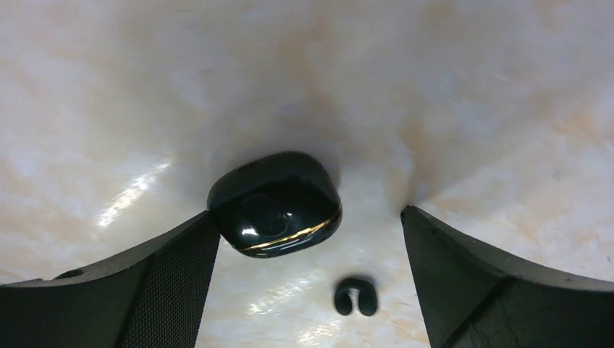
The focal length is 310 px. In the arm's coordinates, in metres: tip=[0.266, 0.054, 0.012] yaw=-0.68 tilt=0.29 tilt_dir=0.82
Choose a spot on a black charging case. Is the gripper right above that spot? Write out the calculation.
Black charging case: at (274, 202)
Going straight down, the gripper lands at: (312, 214)
Gap right in the image: about -0.015 m
Gap up in the image: about 0.023 m
Image right, in the arm's axes = (cos(yaw), sin(yaw)) = (cos(-0.68), sin(-0.68)) = (0.778, -0.629)
Image up, in the arm's axes = (-sin(yaw), cos(yaw)) = (0.629, 0.778)
Move = gap right * image right + gap up * image up = -0.015 * (0.778, -0.629) + 0.023 * (0.629, 0.778) = (0.003, 0.027) m
New position = tip + move = (0.266, 0.054) + (0.003, 0.027) = (0.269, 0.081) m
Distance to move = sqrt(0.003^2 + 0.027^2) = 0.027 m
Lined up (within 0.02 m)? 0.027 >= 0.02, so no
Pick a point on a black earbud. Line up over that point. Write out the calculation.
Black earbud: at (367, 295)
Going straight down, the gripper lands at: (312, 214)
Gap right in the image: about 0.031 m
Gap up in the image: about -0.054 m
Image right, in the arm's axes = (cos(yaw), sin(yaw)) = (cos(-0.68), sin(-0.68)) = (0.778, -0.629)
Image up, in the arm's axes = (-sin(yaw), cos(yaw)) = (0.629, 0.778)
Move = gap right * image right + gap up * image up = 0.031 * (0.778, -0.629) + (-0.054) * (0.629, 0.778) = (-0.010, -0.062) m
New position = tip + move = (0.266, 0.054) + (-0.010, -0.062) = (0.256, -0.008) m
Distance to move = sqrt((-0.010)^2 + (-0.062)^2) = 0.063 m
Lined up to begin with (within 0.02 m)? 0.063 >= 0.02, so no
